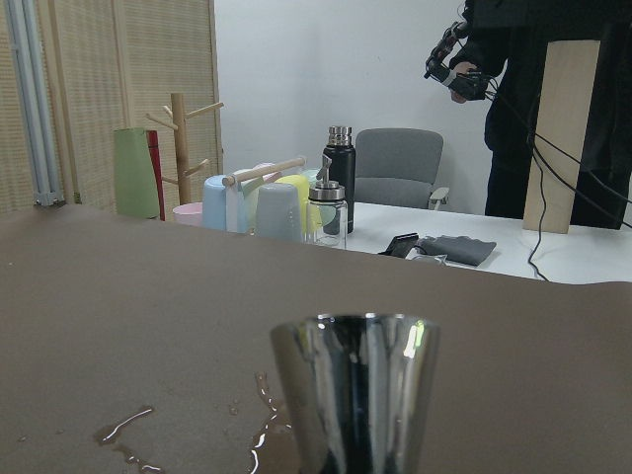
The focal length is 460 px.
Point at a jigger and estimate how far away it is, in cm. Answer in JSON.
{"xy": [356, 370], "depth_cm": 18.0}
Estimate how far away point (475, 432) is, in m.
0.27
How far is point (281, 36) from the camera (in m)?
2.51
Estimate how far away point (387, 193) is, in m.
2.29
